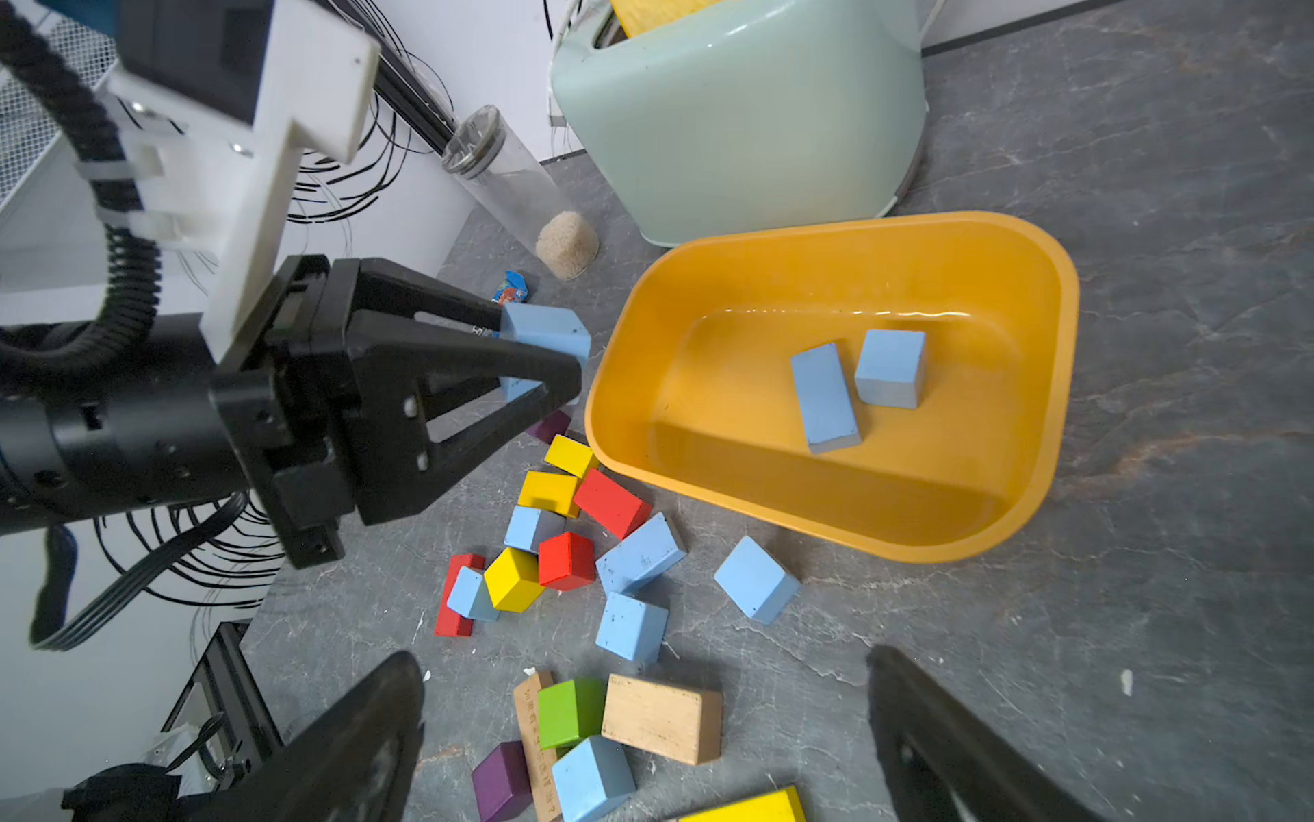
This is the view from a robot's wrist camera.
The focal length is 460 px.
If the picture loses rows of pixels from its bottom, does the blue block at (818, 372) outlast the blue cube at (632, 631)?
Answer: Yes
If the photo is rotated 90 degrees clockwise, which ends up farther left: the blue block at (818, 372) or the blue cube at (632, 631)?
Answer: The blue cube
